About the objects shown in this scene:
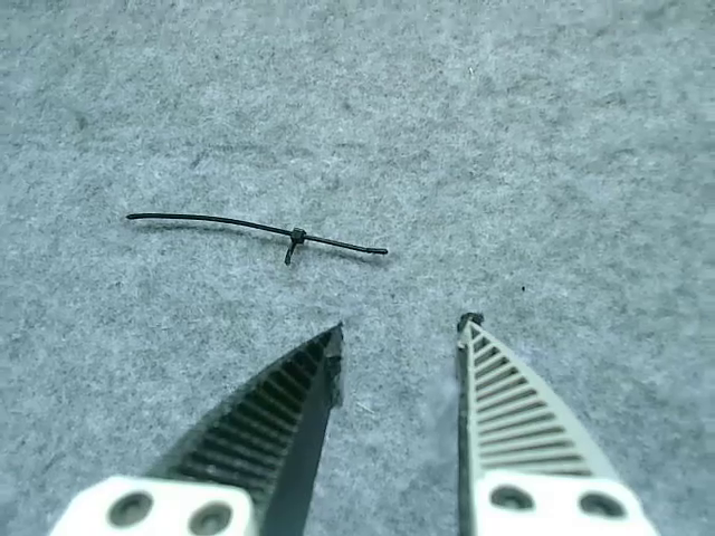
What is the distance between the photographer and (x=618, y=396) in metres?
0.150

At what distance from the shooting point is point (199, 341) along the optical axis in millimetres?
186

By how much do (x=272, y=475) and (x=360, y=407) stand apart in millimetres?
81

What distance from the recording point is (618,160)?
17.2 cm

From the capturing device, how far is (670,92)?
17.6 centimetres

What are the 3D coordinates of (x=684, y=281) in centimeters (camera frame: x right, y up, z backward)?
(10.1, -0.4, -15.6)

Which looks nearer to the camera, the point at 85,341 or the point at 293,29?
the point at 85,341

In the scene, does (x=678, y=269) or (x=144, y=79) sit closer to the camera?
(x=678, y=269)

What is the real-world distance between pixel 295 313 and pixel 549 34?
0.143 meters

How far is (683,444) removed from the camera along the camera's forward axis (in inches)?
5.63

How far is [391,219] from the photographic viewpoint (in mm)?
184

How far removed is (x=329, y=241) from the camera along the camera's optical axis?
183mm

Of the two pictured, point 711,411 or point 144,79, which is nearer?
point 711,411

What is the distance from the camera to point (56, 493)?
0.591ft

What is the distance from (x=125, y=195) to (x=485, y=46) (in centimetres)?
15.9

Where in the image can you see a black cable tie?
(297, 236)

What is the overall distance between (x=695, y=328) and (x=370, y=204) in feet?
0.364

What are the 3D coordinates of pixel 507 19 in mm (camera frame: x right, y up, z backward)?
(59, 98, -200)
